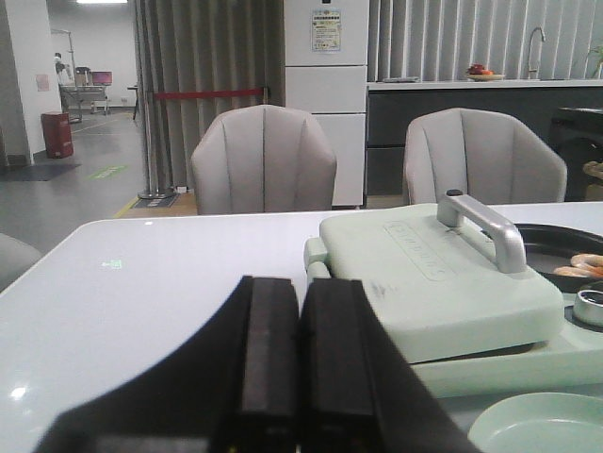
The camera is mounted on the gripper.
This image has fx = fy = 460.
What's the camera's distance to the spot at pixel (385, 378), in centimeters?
around 7.9 cm
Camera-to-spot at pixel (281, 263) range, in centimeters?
around 70.1 cm
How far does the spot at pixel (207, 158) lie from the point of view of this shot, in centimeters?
around 150.9 cm
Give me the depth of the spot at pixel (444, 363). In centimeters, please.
around 36.2 cm
